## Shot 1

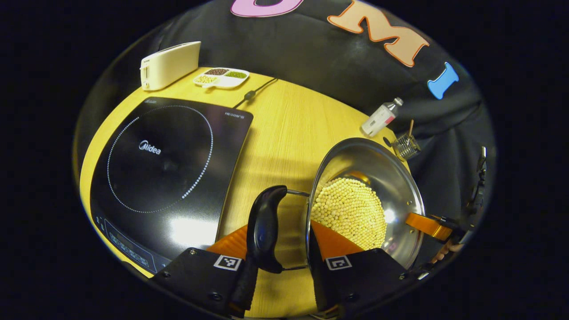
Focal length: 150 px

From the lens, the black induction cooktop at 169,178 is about 0.136 metres away.
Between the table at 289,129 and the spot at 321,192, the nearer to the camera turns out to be the spot at 321,192.
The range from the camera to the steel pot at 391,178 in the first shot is 0.211 metres.
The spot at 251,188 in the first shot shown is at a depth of 0.219 metres.
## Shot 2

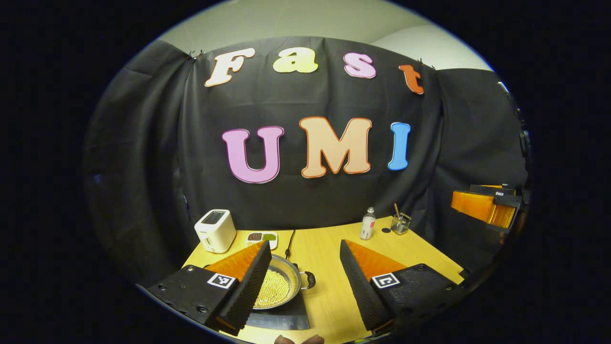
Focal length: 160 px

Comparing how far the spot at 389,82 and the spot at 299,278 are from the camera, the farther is the spot at 389,82.
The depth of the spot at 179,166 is 0.674 metres.
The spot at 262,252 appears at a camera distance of 0.118 metres.
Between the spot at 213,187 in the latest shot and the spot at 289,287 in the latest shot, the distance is 0.682 metres.
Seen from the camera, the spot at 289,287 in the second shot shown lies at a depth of 0.353 metres.
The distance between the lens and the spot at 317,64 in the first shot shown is 0.370 metres.
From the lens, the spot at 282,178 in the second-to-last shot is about 0.247 metres away.
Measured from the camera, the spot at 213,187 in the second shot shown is 0.735 metres away.
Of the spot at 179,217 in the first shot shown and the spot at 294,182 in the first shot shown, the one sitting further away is the spot at 294,182 in the first shot shown.
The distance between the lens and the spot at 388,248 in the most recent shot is 0.560 metres.
